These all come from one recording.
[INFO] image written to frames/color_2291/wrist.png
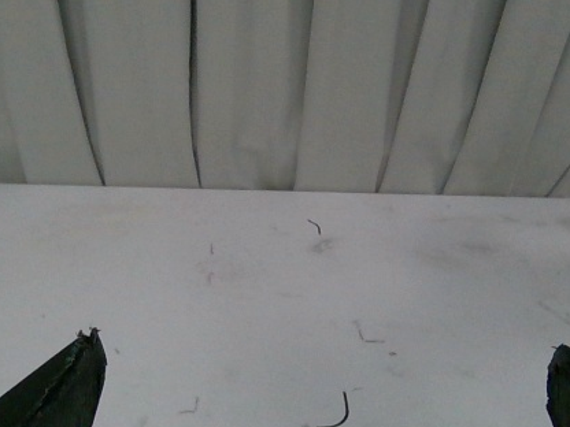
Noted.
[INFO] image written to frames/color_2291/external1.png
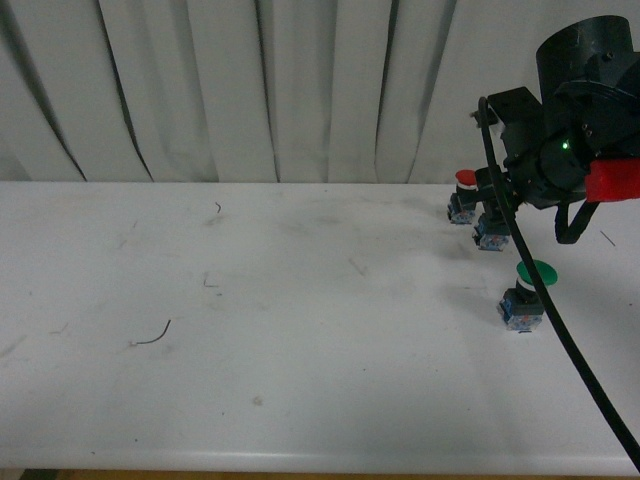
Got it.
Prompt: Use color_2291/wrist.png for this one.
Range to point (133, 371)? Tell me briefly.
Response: Approximately 42.4cm.

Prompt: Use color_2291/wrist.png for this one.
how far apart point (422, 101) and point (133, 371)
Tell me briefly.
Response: Estimated: 42.5cm.

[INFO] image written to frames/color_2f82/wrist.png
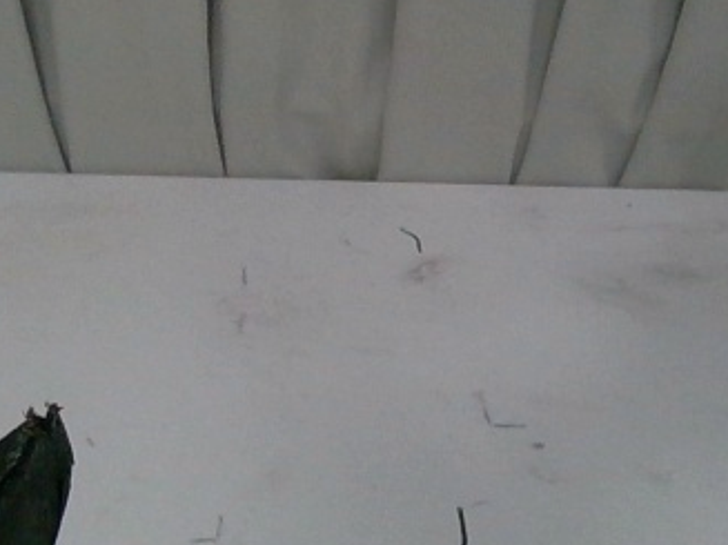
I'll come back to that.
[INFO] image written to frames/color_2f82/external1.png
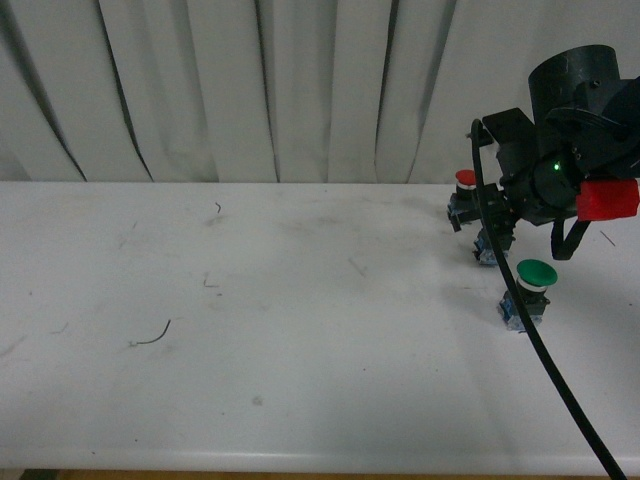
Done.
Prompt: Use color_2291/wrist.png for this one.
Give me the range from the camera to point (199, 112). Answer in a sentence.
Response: It's about 63.0cm away.

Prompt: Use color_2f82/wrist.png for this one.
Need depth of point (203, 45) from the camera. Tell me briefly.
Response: Somewhere near 61.2cm.

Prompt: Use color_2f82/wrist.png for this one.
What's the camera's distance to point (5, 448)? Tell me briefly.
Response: Around 9.0cm.

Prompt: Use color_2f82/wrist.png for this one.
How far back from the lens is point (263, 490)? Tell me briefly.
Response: 42.9cm.

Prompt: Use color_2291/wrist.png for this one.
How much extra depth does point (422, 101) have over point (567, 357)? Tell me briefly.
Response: by 53.2cm

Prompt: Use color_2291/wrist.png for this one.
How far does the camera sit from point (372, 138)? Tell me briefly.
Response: Roughly 65.5cm from the viewpoint.

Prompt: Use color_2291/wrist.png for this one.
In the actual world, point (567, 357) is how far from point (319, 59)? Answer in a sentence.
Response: The distance is about 52.9cm.

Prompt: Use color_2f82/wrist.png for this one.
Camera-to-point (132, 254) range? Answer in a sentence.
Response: It's about 59.5cm away.

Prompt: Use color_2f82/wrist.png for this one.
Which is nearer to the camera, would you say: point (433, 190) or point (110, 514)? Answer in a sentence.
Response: I'd say point (110, 514).

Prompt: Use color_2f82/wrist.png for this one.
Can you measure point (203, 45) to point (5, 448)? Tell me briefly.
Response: approx 55.7cm

